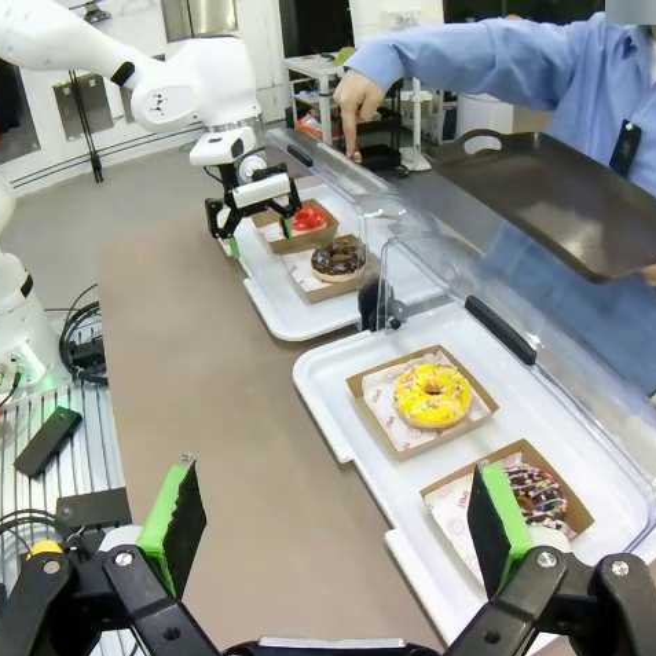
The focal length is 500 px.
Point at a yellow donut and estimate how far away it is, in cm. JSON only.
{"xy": [435, 395], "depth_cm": 58.6}
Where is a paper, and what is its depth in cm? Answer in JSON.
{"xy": [380, 385], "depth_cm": 63.0}
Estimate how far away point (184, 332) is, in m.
0.762
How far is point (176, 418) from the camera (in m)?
0.631
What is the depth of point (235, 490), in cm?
54.5
